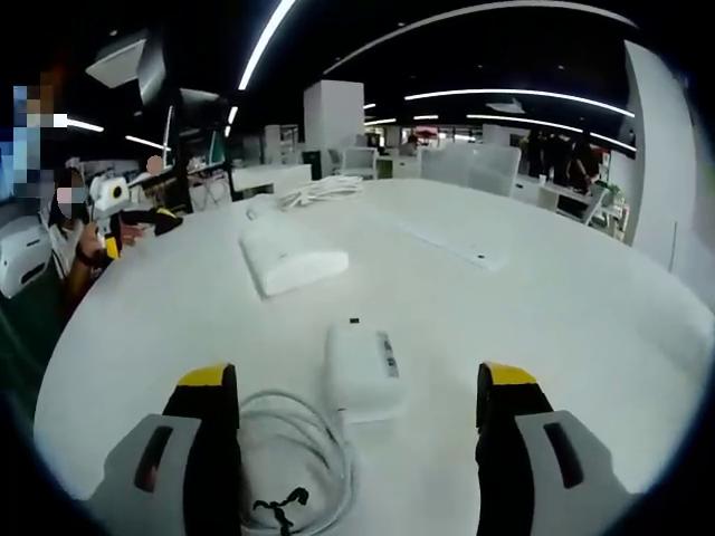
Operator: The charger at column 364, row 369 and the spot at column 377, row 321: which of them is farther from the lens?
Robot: the spot at column 377, row 321
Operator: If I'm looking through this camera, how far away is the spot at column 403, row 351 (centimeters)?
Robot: 16.2 centimeters
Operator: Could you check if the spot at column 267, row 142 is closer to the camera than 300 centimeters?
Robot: nope
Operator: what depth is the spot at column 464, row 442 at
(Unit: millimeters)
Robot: 95 millimeters
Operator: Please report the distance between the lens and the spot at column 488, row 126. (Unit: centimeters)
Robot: 375.1 centimeters
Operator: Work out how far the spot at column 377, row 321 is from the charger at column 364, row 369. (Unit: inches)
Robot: 3.5 inches
